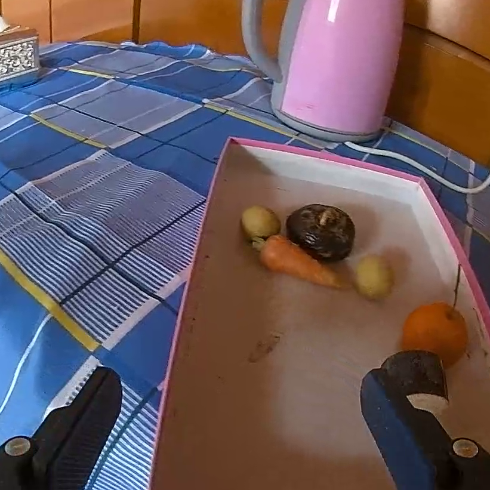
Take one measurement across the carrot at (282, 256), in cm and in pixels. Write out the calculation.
True span ≈ 5.2 cm
Opposite edges: (256, 239), (326, 286)
Span in pixels = sqrt((326 - 256)^2 + (286 - 239)^2) = 84 px
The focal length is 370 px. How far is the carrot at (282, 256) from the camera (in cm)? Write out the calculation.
Depth = focal length * true span / span in pixels = 370 * 5.2 / 84 = 22.9 cm
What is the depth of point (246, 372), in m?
0.18
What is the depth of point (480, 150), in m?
0.45
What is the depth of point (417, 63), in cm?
43.3
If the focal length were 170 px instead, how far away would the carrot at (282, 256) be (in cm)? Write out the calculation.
Depth = focal length * true span / span in pixels = 170 * 5.2 / 84 = 10.5 cm
